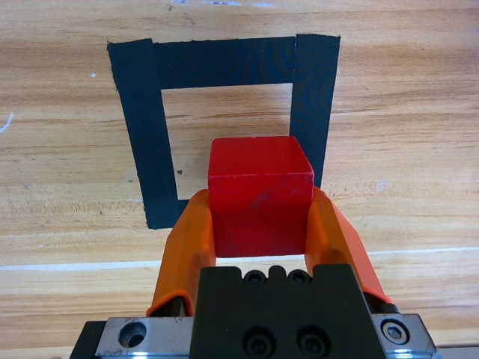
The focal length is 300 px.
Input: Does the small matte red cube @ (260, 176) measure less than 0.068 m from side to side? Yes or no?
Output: yes
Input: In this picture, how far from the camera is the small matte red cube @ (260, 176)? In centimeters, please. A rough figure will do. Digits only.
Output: 11
